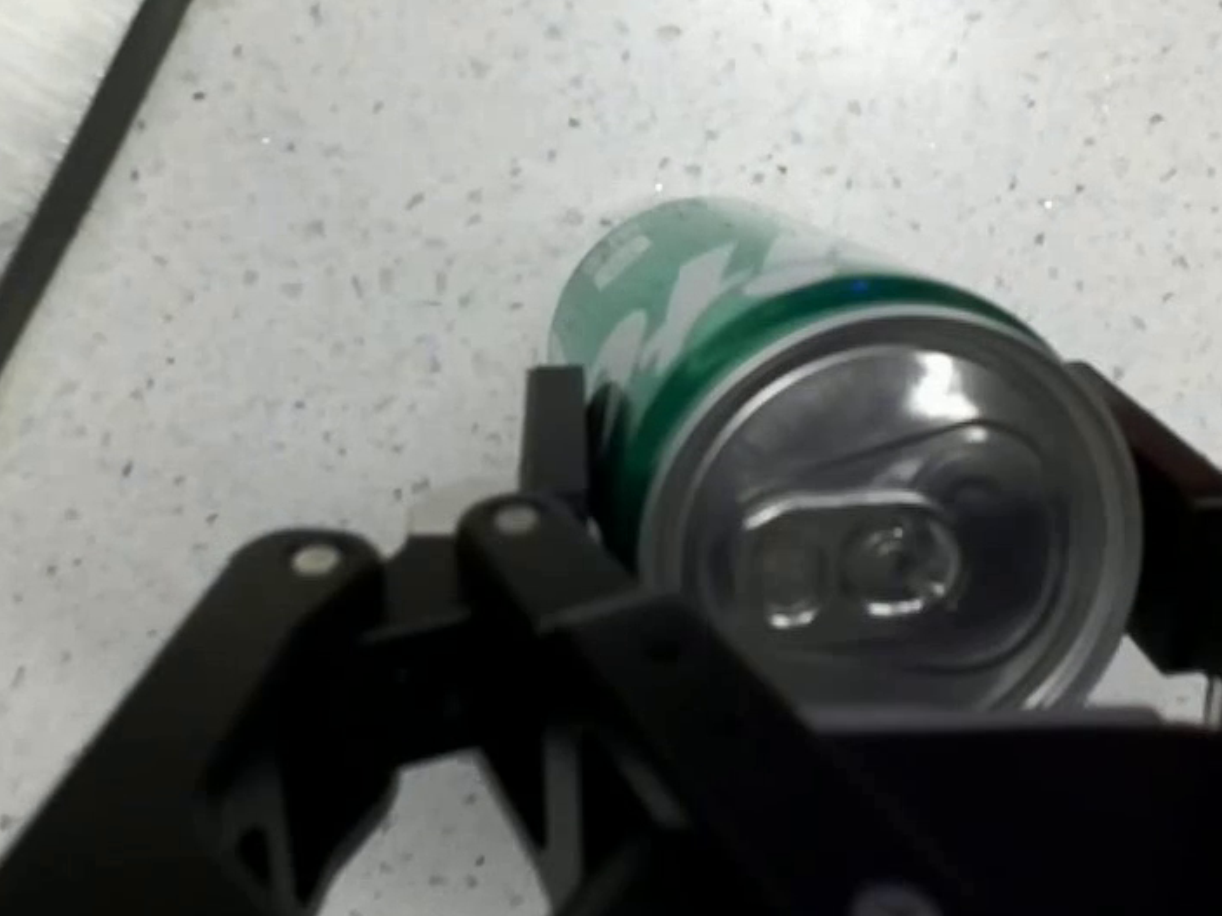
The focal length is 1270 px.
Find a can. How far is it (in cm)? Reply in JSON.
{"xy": [866, 470], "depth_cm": 14.1}
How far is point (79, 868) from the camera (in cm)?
7.9
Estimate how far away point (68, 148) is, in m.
0.213
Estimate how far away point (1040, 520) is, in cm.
14.3
